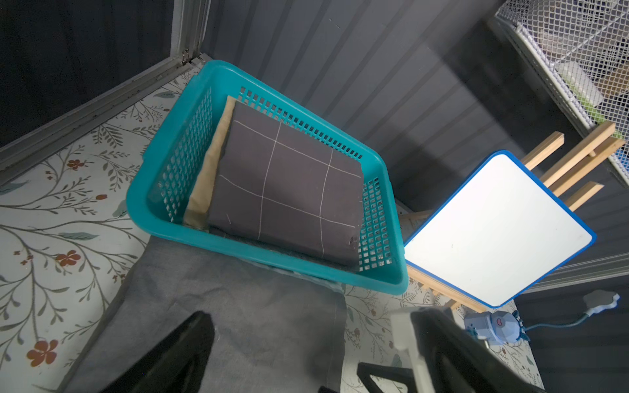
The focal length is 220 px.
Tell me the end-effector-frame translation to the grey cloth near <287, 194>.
left by 40 mm / down by 59 mm / forward by 232 mm
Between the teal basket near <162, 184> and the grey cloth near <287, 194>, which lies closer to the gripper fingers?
the teal basket
